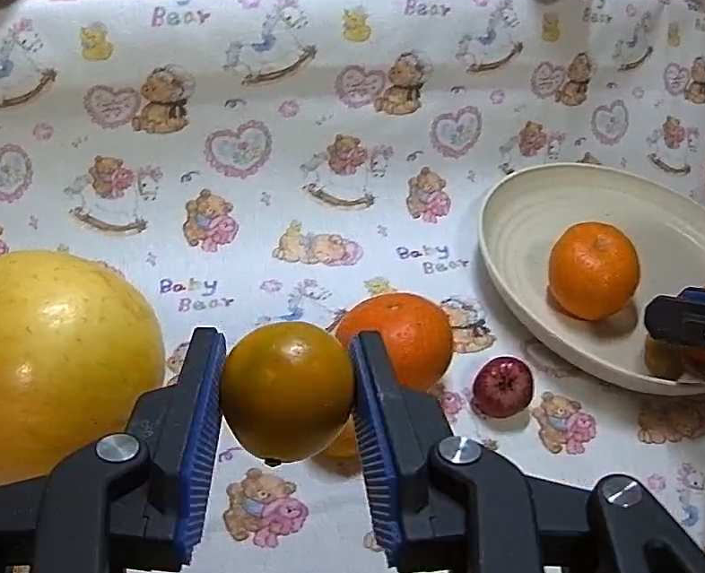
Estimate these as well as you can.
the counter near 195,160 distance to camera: 280 millimeters
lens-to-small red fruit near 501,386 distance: 222 millimeters
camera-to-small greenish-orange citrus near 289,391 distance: 106 millimeters
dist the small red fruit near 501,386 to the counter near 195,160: 192 millimeters
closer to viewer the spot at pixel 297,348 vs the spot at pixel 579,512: the spot at pixel 579,512
